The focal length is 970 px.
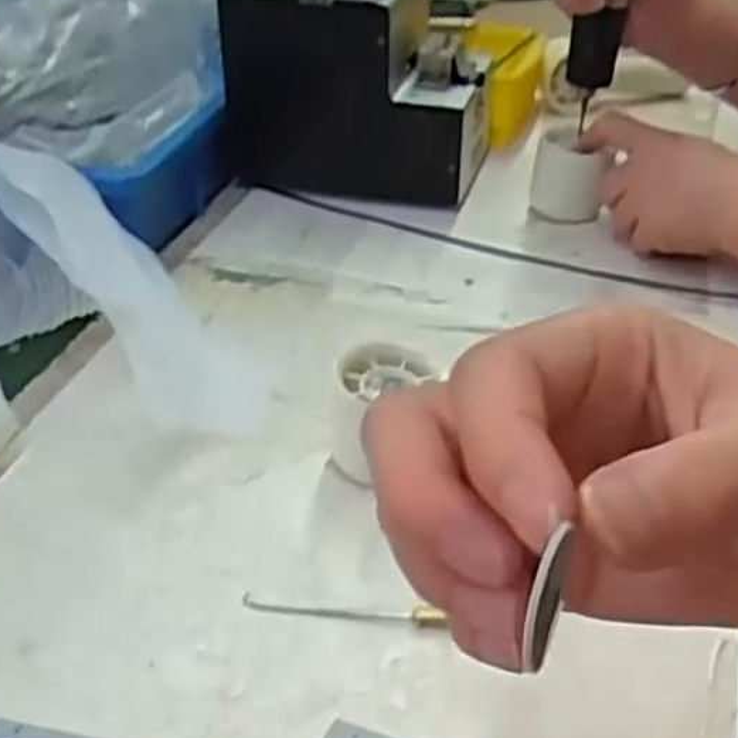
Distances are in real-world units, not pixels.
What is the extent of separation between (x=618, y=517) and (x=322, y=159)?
60.9 cm

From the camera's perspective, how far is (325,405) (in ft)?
1.753

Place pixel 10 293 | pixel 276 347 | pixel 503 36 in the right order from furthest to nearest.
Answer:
pixel 503 36 → pixel 10 293 → pixel 276 347

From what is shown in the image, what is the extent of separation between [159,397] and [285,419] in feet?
0.222

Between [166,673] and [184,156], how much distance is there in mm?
418

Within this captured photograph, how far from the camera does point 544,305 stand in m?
0.647

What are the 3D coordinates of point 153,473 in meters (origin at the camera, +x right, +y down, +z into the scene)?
(-0.108, 0.053, 0.488)

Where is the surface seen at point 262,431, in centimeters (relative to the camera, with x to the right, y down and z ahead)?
(-5.7, 3.4, 51.9)

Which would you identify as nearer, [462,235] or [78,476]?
[78,476]

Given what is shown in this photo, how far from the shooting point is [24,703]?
37.9cm

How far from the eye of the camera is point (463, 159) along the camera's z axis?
722mm

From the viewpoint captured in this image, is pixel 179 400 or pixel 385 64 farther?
pixel 385 64

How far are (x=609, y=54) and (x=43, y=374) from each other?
450 millimetres

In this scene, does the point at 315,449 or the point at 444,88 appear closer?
the point at 315,449

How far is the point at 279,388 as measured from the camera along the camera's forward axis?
54.7cm

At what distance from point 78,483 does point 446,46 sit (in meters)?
0.430

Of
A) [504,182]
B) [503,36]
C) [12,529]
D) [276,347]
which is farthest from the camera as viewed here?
[503,36]

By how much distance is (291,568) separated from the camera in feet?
1.441

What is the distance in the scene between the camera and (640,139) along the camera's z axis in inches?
26.17

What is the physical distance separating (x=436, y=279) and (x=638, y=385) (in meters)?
0.470

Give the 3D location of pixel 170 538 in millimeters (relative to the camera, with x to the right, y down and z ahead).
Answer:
(-93, 80, 451)

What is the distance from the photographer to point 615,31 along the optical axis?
2.265ft

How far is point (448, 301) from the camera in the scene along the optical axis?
632 mm
